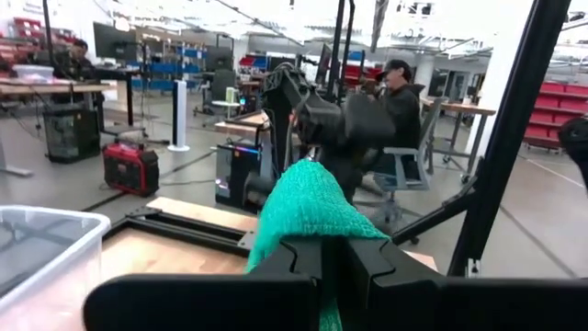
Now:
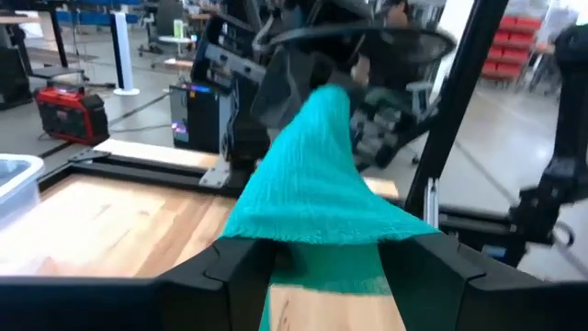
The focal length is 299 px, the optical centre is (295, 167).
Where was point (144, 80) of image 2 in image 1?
[195, 138]
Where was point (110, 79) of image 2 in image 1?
[166, 136]
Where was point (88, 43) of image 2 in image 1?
[152, 105]
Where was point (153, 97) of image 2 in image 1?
[201, 153]
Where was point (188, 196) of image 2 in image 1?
[227, 258]
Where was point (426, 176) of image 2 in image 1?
[466, 256]
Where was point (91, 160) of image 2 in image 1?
[144, 216]
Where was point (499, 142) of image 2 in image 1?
[556, 214]
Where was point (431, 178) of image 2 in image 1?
[471, 259]
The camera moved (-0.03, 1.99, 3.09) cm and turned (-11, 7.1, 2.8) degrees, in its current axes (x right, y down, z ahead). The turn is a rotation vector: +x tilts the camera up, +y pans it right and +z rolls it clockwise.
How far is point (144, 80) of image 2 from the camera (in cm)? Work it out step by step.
Match in image 1: (195, 138)
Lens distortion: small
Corrected for the turn = (195, 138) rotated by (11, -7.1, -2.8) degrees = (144, 81)
Disparity in y = 81 - 80 = 1 px, too small to triangulate
Estimated depth ≈ 408.9 cm
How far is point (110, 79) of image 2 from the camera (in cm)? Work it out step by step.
Match in image 1: (166, 136)
Lens distortion: small
Corrected for the turn = (166, 136) rotated by (11, -7.1, -2.8) degrees = (110, 80)
Disparity in y = 80 - 79 = 1 px, too small to triangulate
Estimated depth ≈ 370.1 cm
